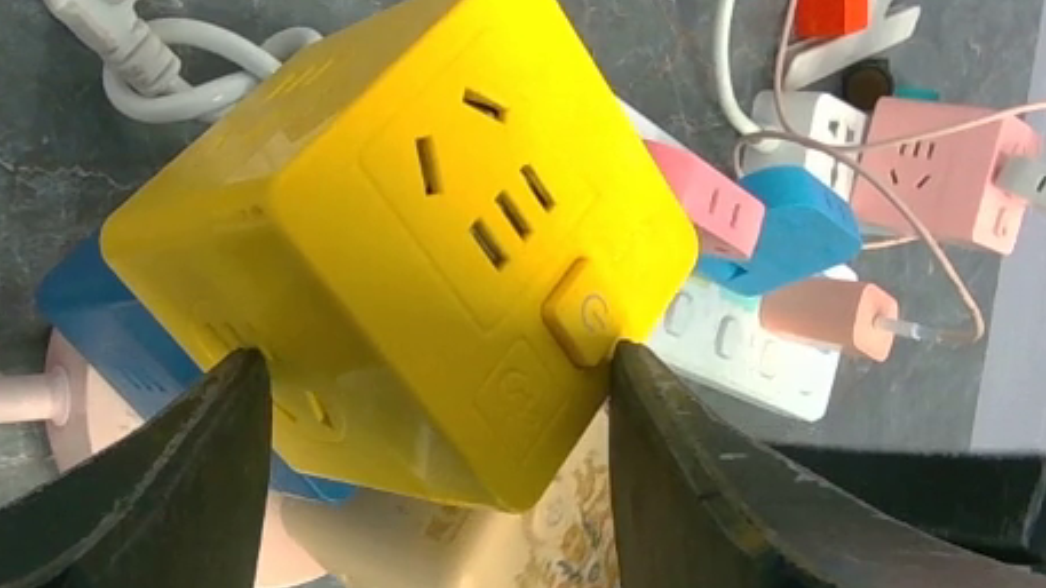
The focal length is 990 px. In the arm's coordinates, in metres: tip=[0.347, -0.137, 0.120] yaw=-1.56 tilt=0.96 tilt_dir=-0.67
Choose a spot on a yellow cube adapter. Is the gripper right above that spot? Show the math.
Yellow cube adapter: pixel (417, 232)
Spot straight below the gripper: (429, 371)
Error right in the picture ≈ -0.016 m
Error up in the picture ≈ 0.025 m
Picture right, in the arm's axes = (cos(yaw), sin(yaw)) = (cos(-1.56), sin(-1.56)) = (0.011, -1.000)
Picture up, in the arm's axes = (-sin(yaw), cos(yaw)) = (1.000, 0.011)
Move = error right × picture right + error up × picture up = -0.016 × (0.011, -1.000) + 0.025 × (1.000, 0.011) = (0.025, 0.016) m
Goal = tip + move = (0.347, -0.137) + (0.025, 0.016) = (0.372, -0.121) m
Distance to move = √(0.025² + 0.016²) = 0.030 m
Lined up (within 0.02 m)? 0.030 ≥ 0.02, so no
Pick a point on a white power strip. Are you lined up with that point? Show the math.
White power strip: pixel (715, 346)
Spot straight below the gripper: (429, 371)
Error right in the picture ≈ 0.248 m
Error up in the picture ≈ -0.071 m, after correcting for the viewing angle (in raw pixels, the point is above the landing spot)
Picture right, in the arm's axes = (cos(yaw), sin(yaw)) = (cos(-1.56), sin(-1.56)) = (0.011, -1.000)
Picture up, in the arm's axes = (-sin(yaw), cos(yaw)) = (1.000, 0.011)
Move = error right × picture right + error up × picture up = 0.248 × (0.011, -1.000) + (-0.071) × (1.000, 0.011) = (-0.068, -0.249) m
Goal = tip + move = (0.347, -0.137) + (-0.068, -0.249) = (0.279, -0.386) m
Distance to move = √((-0.068)² + (-0.249)²) = 0.258 m
Lined up (within 0.02 m)? 0.258 ≥ 0.02, so no
